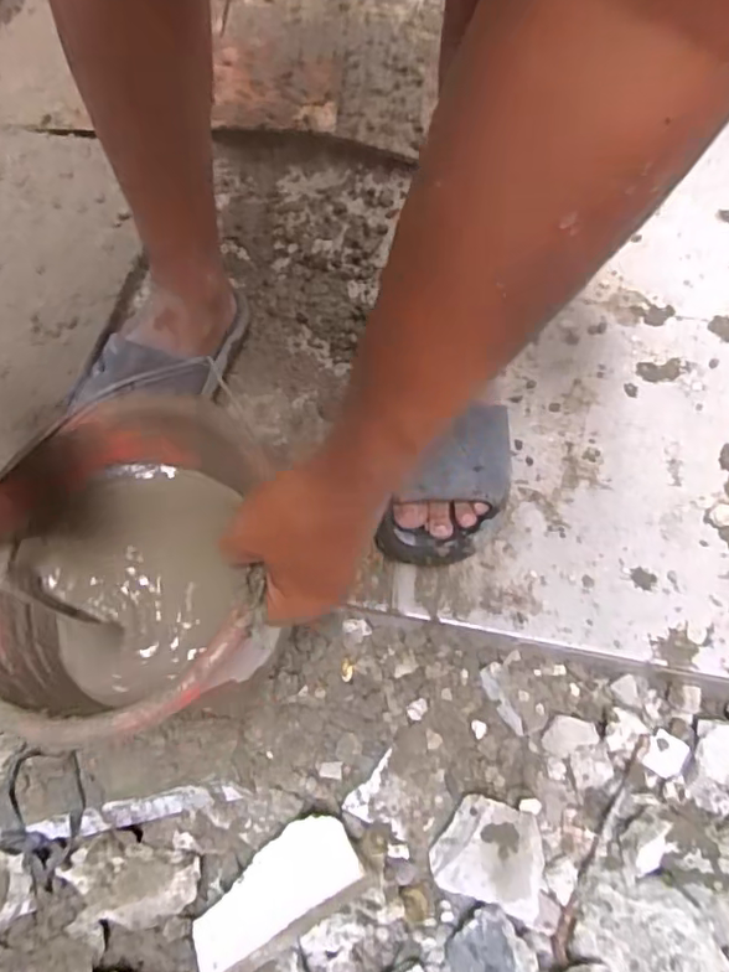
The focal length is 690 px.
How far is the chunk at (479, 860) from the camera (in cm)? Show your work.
Endpoints: (431, 847), (540, 892)
Actual size ≈ 9.6 cm
Size in the image = √((540 - 431)² + (892 - 847)²) = 118 px
Distance = focal length · actual size / size in the image = 690 · 9.6 / 118 = 56.1 cm
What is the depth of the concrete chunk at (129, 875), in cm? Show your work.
Endpoints: (57, 875), (201, 875)
Actual size ≈ 11.9 cm
Size in the image = 201 - 57 = 144 px
Distance = focal length · actual size / size in the image = 690 · 11.9 / 144 = 57.0 cm
